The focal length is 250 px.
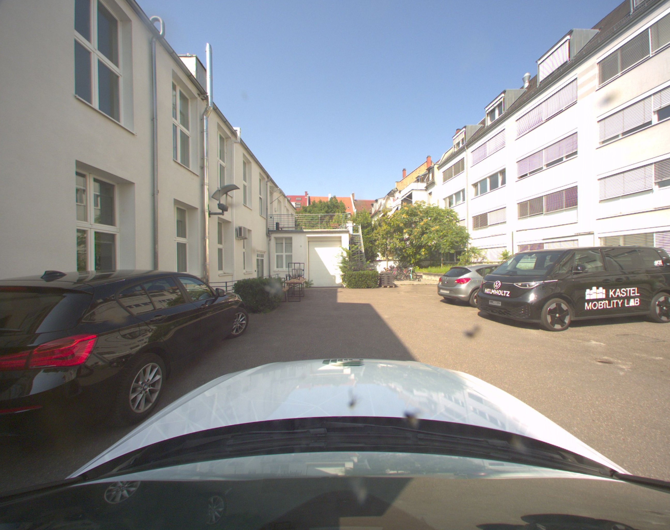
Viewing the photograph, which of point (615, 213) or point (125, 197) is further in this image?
point (615, 213)

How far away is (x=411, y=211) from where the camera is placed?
24.2 meters

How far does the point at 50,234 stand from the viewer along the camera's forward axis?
434 cm

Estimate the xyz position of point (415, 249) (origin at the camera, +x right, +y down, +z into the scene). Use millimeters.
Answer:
(7378, -1327, 24505)

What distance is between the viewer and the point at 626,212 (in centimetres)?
1234

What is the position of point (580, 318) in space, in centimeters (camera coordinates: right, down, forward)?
(546, 122, 568)

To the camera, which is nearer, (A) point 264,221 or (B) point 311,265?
(A) point 264,221

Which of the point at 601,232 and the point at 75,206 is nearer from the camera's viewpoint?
the point at 75,206

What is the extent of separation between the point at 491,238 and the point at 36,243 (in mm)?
24917

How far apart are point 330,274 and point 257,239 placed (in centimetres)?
579

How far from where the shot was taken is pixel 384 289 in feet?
50.1

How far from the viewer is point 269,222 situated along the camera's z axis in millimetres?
18112

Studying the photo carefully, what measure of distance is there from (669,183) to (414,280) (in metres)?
13.5

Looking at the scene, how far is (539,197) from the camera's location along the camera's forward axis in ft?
55.4

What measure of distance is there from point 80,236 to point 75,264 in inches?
22.6

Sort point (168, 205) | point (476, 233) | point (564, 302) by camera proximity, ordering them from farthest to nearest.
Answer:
1. point (476, 233)
2. point (168, 205)
3. point (564, 302)

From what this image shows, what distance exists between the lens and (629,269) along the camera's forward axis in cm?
596

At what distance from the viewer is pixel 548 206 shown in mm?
16394

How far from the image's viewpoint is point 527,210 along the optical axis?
17962 millimetres

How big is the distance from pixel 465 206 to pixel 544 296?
2193 centimetres

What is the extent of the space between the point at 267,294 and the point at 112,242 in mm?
3980

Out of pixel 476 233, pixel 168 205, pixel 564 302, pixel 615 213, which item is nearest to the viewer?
pixel 564 302

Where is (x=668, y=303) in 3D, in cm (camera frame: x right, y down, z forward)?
(799, 97, 610)
